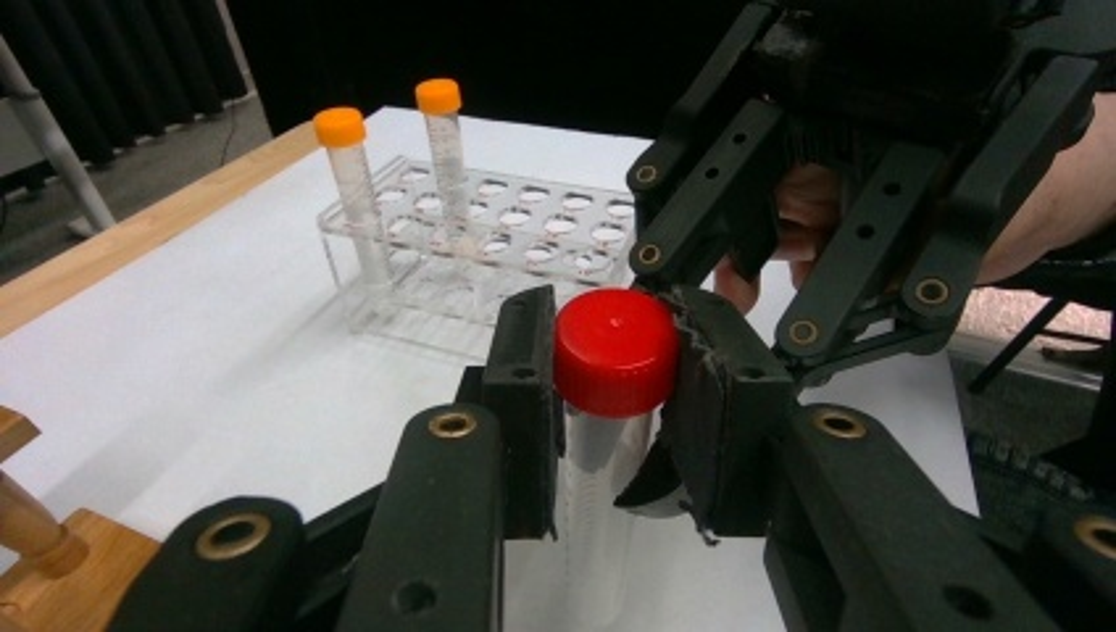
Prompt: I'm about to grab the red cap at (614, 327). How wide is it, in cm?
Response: About 1.8 cm across.

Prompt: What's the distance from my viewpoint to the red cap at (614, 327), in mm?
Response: Somewhere near 86 mm.

